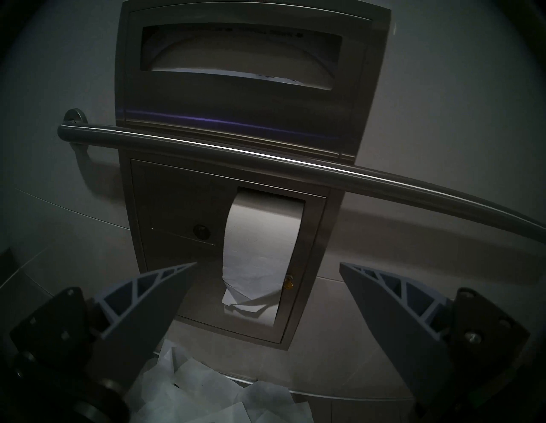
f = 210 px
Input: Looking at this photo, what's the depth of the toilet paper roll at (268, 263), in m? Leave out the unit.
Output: 0.354
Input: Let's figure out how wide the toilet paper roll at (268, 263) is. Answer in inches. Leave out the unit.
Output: 4.6
